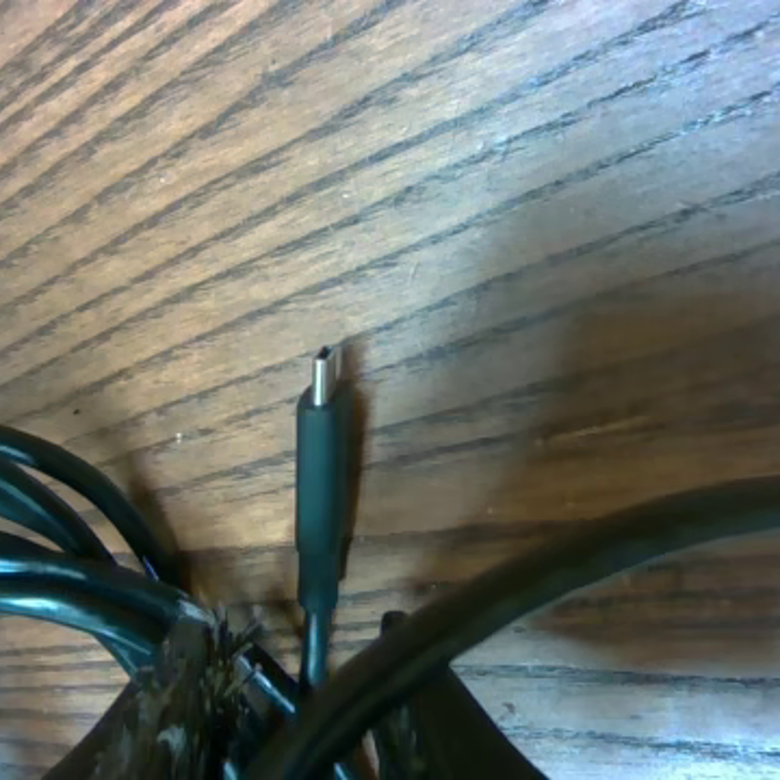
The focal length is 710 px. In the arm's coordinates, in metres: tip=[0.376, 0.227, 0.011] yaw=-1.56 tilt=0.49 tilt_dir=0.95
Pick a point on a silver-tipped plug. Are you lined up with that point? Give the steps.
Silver-tipped plug: pixel (319, 458)
Spot straight below the gripper: (360, 587)
Offset right in the picture ~ -0.005 m
Offset up in the picture ~ 0.022 m
Picture right, in the arm's axes = (cos(yaw), sin(yaw)) = (cos(-1.56), sin(-1.56)) = (0.011, -1.000)
Picture up, in the arm's axes = (-sin(yaw), cos(yaw)) = (1.000, 0.011)
Move = offset right * picture right + offset up * picture up = -0.005 * (0.011, -1.000) + 0.022 * (1.000, 0.011) = (0.022, 0.005) m
Goal = tip + move = (0.376, 0.227) + (0.022, 0.005) = (0.398, 0.232) m
Length of the move = sqrt(0.022**2 + 0.005**2) = 0.023 m
Lined up (within 0.02 m)? 0.023 >= 0.02, so no
